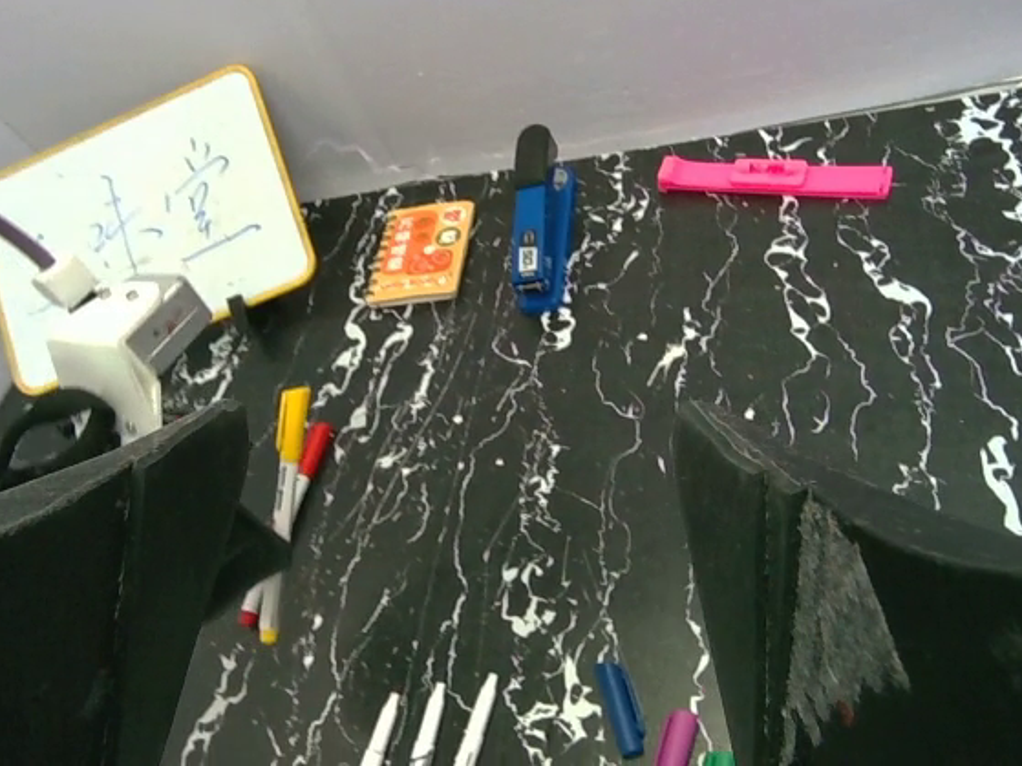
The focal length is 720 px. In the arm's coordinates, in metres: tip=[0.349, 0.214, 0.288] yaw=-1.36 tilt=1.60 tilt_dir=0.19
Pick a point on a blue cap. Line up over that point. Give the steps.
Blue cap: pixel (626, 719)
Spot straight below the gripper: (681, 713)
Error right in the image: about -0.025 m
Error up in the image: about 0.000 m
Image right, in the arm's axes = (cos(yaw), sin(yaw)) = (cos(-1.36), sin(-1.36)) = (0.209, -0.978)
Image up, in the arm's axes = (-sin(yaw), cos(yaw)) = (0.978, 0.209)
Move = error right * image right + error up * image up = -0.025 * (0.209, -0.978) + 0.000 * (0.978, 0.209) = (-0.005, 0.024) m
New position = tip + move = (0.349, 0.214) + (-0.005, 0.024) = (0.344, 0.238) m
Length of the move = sqrt((-0.005)^2 + 0.024^2) = 0.025 m
Already lined up (within 0.02 m)? 0.025 >= 0.02, so no
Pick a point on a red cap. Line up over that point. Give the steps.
Red cap: pixel (320, 432)
Spot straight below the gripper: (681, 713)
Error right in the image: about -0.217 m
Error up in the image: about 0.205 m
Image right, in the arm's axes = (cos(yaw), sin(yaw)) = (cos(-1.36), sin(-1.36)) = (0.209, -0.978)
Image up, in the arm's axes = (-sin(yaw), cos(yaw)) = (0.978, 0.209)
Move = error right * image right + error up * image up = -0.217 * (0.209, -0.978) + 0.205 * (0.978, 0.209) = (0.155, 0.255) m
New position = tip + move = (0.349, 0.214) + (0.155, 0.255) = (0.504, 0.469) m
Length of the move = sqrt(0.155^2 + 0.255^2) = 0.298 m
Already lined up (within 0.02 m)? 0.298 >= 0.02, so no
